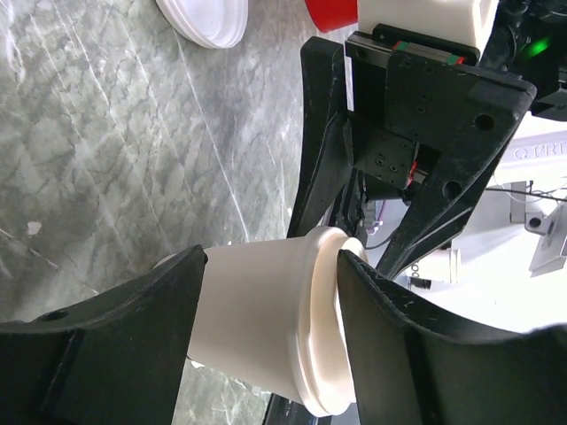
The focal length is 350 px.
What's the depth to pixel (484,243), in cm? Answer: The camera is separated from pixel (484,243) by 119.0 cm.
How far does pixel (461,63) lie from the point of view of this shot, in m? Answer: In this image, the depth of pixel (461,63) is roughly 0.142 m.
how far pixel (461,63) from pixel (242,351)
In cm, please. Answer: Pixel (461,63) and pixel (242,351) are 15.3 cm apart.
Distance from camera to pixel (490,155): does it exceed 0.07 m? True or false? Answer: true
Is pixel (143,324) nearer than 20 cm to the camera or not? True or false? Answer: true
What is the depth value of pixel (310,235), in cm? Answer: From where the picture was taken, pixel (310,235) is about 15.5 cm away.
